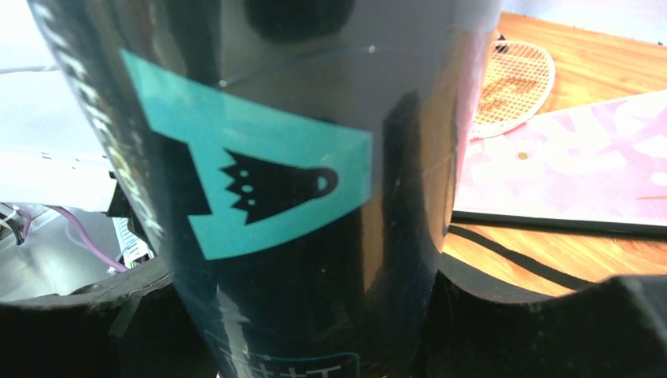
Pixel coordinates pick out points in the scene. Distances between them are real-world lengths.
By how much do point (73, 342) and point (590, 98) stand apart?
61.9cm

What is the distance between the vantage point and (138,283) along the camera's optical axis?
8.1 cm

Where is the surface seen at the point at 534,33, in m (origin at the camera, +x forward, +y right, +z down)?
(0.609, 0.372, -0.280)

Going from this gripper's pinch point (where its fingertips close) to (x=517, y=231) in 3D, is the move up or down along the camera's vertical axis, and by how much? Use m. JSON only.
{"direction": "down", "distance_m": 0.034}

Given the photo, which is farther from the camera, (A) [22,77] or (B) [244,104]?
(A) [22,77]

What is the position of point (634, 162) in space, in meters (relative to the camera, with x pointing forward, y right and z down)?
(0.390, 0.356, -0.029)

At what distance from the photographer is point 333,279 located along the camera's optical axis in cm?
6.2

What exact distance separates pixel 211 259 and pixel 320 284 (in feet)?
0.07

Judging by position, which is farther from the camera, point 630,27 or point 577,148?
point 630,27

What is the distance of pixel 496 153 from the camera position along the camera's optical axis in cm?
44.3

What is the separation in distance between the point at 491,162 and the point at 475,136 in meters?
0.05

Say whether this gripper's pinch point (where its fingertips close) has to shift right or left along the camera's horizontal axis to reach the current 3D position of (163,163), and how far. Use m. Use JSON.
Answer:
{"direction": "left", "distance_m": 0.020}

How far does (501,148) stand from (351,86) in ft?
1.51

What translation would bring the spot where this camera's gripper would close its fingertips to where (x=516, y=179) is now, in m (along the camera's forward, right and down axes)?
(0.266, 0.236, -0.028)

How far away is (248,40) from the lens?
4.3cm

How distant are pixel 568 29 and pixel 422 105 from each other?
72.6 cm

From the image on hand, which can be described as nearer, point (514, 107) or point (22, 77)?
point (514, 107)

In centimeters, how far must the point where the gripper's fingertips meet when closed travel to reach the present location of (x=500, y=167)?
36.2

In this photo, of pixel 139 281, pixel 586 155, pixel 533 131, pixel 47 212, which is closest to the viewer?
pixel 139 281

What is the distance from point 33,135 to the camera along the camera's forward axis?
60.5 centimetres

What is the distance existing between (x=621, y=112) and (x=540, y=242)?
0.735 ft

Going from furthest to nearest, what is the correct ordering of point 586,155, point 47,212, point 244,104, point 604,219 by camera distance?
point 47,212, point 586,155, point 604,219, point 244,104

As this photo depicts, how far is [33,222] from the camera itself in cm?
65.8

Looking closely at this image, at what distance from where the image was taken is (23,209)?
2.136 ft

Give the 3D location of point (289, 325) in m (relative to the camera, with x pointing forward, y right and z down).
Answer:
(0.065, -0.008, 0.027)

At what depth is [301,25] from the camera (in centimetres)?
4.3

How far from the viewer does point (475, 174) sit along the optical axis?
1.421 ft
